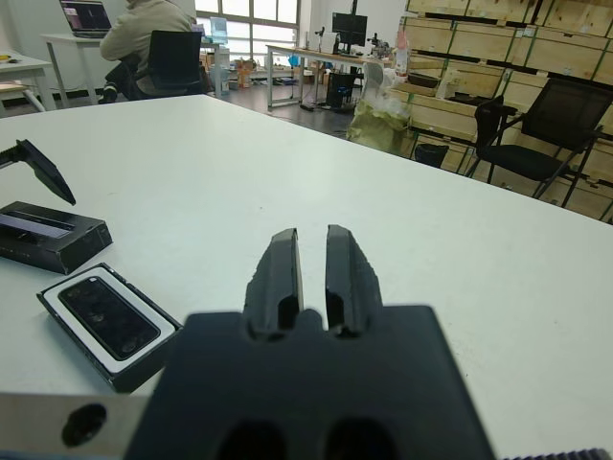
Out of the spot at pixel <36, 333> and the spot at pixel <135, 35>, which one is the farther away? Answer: The spot at pixel <135, 35>, it's more distant.
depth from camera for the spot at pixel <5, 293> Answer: The spot at pixel <5, 293> sits about 0.22m away.
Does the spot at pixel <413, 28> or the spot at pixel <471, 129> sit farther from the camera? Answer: The spot at pixel <413, 28> sits farther back.
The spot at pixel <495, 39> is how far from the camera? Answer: I'd say 2.08m.
